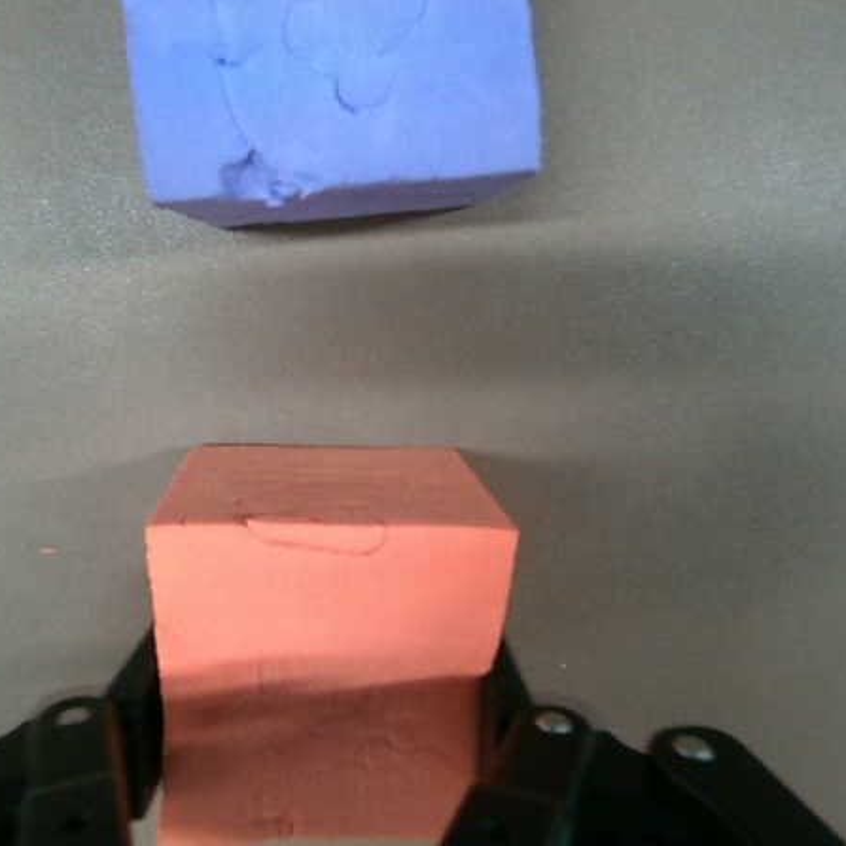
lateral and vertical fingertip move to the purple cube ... right 0.4 cm, up 11.7 cm
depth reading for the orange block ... 12.6 cm
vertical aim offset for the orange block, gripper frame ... up 3.7 cm
